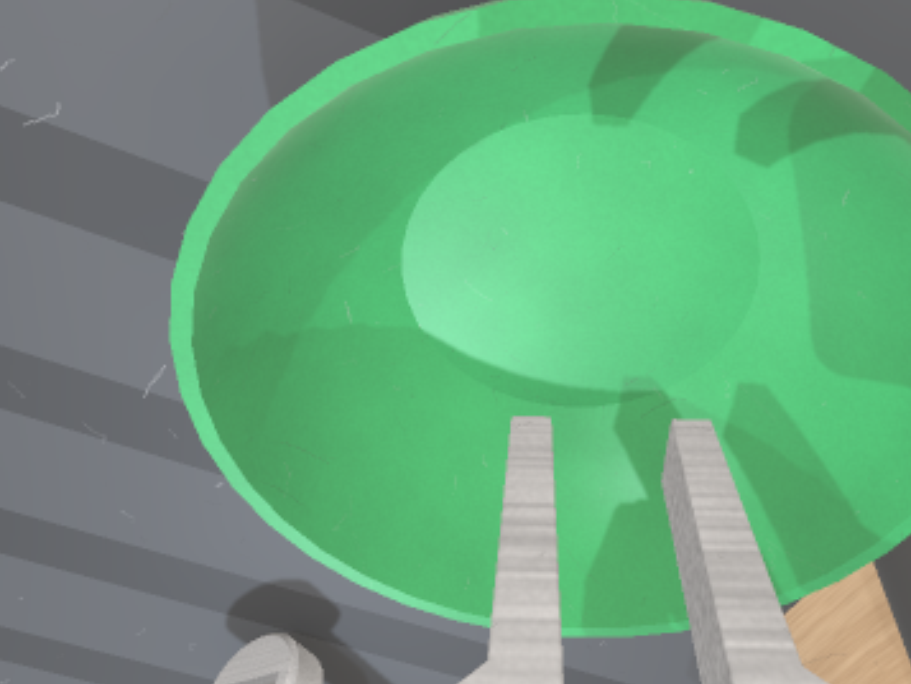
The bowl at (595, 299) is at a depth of 5.5in.
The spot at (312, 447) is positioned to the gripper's left.
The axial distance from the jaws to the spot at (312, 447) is 0.8in.
